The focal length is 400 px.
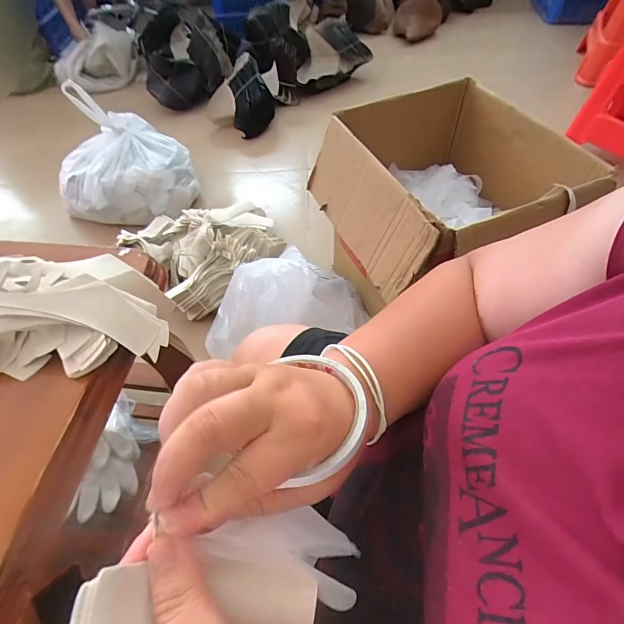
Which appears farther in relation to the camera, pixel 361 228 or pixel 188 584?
pixel 361 228

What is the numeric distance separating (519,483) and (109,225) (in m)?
1.293

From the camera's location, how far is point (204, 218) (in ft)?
3.576

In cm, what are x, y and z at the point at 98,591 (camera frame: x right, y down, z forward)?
(-8.5, 11.2, 15.8)

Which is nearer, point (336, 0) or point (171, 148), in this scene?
point (171, 148)

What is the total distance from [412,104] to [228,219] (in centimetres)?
57.5

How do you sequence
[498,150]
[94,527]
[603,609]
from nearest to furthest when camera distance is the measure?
[603,609], [94,527], [498,150]

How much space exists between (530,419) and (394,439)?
0.100 meters

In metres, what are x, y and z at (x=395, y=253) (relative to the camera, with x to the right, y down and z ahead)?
(0.139, -0.096, 0.654)

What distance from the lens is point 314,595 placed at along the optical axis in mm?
190

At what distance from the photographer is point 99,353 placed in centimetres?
43.6

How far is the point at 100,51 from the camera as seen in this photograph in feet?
5.221

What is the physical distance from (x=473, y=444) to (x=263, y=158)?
1400 millimetres

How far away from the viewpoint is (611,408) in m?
0.177

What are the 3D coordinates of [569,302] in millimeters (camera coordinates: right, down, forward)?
(153, -5, 236)

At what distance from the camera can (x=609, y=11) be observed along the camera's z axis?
141.2 centimetres

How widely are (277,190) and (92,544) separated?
103.8cm

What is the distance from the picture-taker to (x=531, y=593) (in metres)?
0.163

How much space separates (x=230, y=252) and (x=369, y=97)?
1173mm

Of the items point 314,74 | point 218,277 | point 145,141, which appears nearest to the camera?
point 218,277

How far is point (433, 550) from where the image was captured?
20.0 cm

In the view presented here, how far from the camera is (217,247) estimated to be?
1020mm
